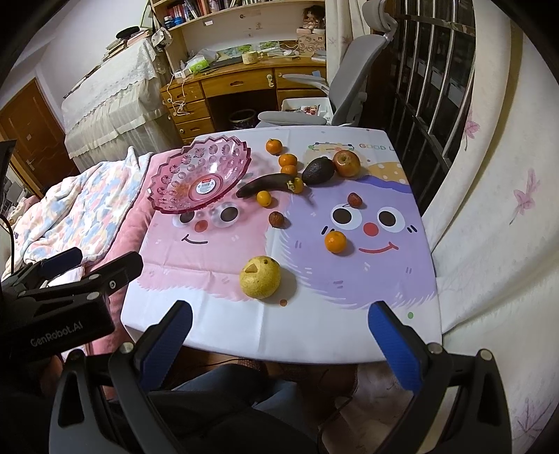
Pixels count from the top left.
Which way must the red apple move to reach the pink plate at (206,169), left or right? Left.
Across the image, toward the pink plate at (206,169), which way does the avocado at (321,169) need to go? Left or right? Left.
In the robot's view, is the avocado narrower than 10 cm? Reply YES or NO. YES.
